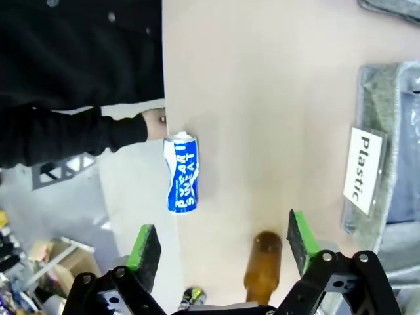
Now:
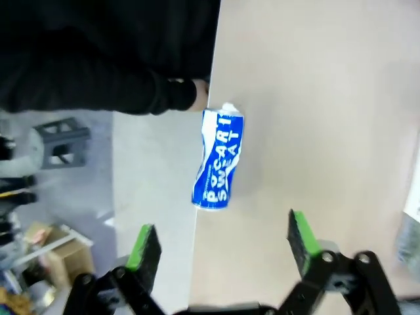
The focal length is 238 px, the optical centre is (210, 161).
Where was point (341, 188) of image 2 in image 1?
[284, 181]
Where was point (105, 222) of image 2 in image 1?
[103, 227]
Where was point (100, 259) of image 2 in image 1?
[104, 262]
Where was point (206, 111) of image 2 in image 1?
[165, 141]
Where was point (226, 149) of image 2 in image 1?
[186, 167]
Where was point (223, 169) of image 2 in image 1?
[187, 181]
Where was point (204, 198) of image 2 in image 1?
[176, 205]
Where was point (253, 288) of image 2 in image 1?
[232, 267]
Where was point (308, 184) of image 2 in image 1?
[256, 182]
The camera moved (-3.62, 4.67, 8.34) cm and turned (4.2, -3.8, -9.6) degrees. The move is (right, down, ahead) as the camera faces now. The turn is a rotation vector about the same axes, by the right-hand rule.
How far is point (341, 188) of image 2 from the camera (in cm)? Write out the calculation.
Same point in image 1: (284, 181)
Lens distortion: too large to triangulate
Estimated depth: about 27.3 cm
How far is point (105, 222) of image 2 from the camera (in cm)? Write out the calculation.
Same point in image 1: (103, 227)
Lens distortion: too large to triangulate
Estimated depth: about 174.3 cm
